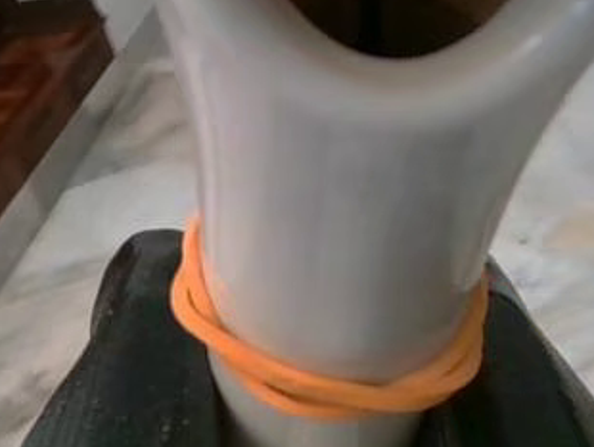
| the spot at (305, 413) z distance from camera (meters) | 0.063 |
| range to the spot at (376, 187) (meters) | 0.062 |
| estimated 3D distance, the spot at (449, 415) to the spot at (37, 442) (meters) | 0.037 |
